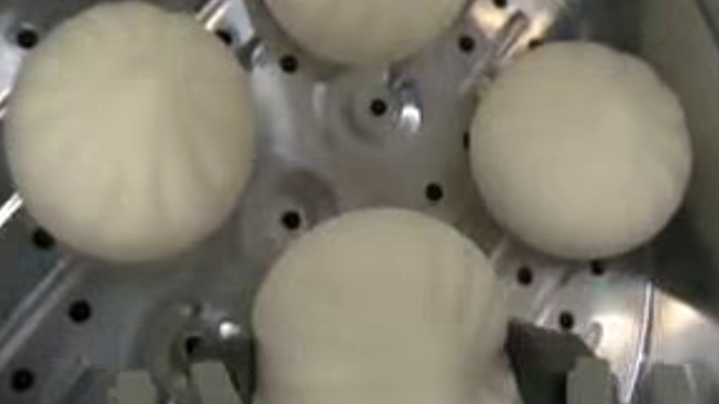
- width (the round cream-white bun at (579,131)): 7.1 centimeters
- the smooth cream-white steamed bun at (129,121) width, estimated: 6.7 centimeters
